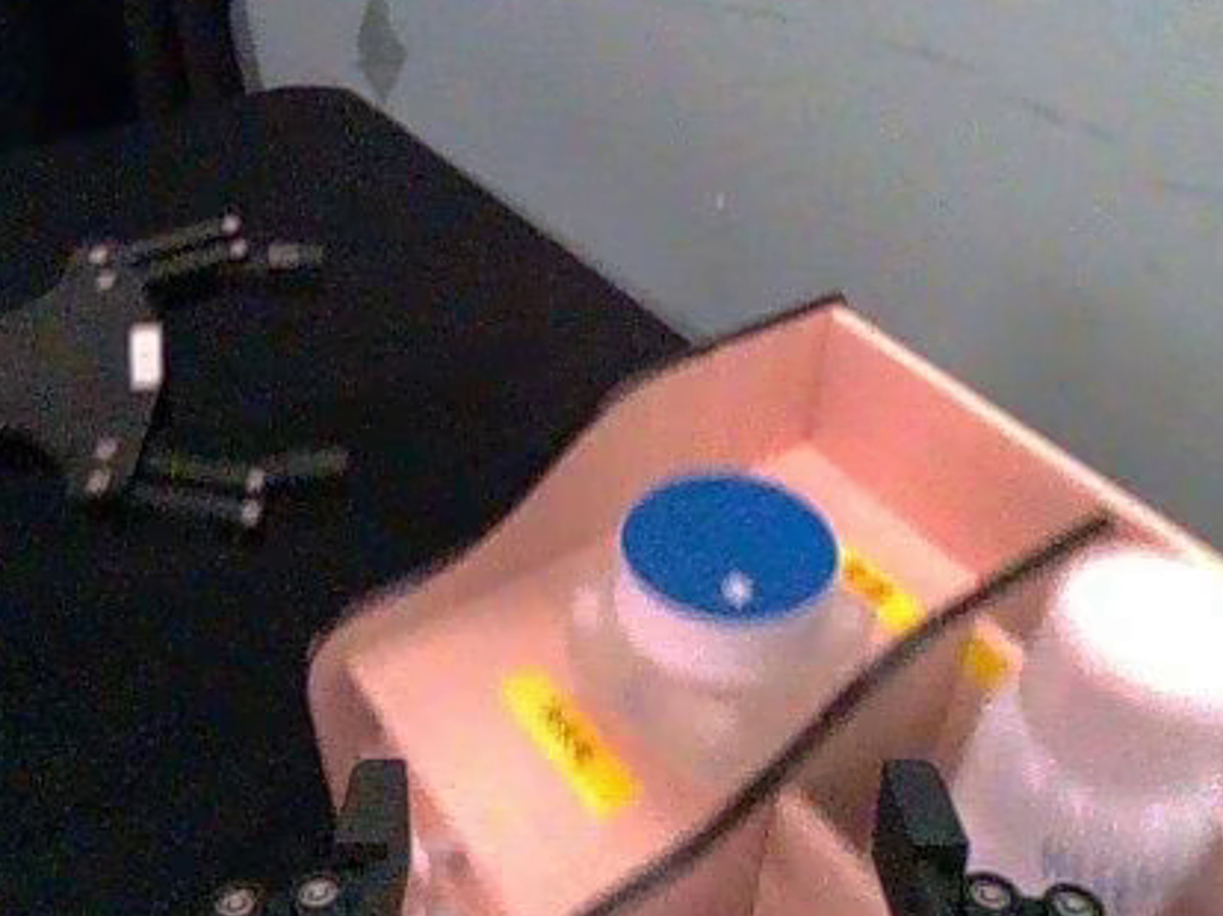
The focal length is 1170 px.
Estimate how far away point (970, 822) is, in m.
0.22
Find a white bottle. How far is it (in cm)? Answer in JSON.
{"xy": [1091, 769], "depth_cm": 19.5}
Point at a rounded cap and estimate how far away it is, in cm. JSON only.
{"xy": [1144, 678], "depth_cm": 18.3}
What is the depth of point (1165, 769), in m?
0.19
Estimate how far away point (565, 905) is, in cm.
26.5
